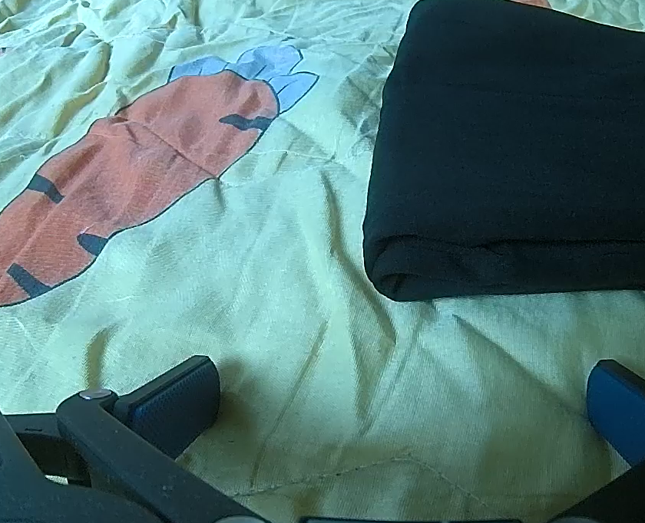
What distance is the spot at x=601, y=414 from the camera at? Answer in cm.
12.4
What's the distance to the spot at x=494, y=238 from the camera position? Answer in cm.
15.9
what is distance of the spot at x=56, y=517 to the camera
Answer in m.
0.062
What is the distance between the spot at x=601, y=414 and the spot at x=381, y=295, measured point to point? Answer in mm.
74
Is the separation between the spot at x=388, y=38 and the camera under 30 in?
yes
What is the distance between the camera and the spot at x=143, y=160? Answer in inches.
9.5
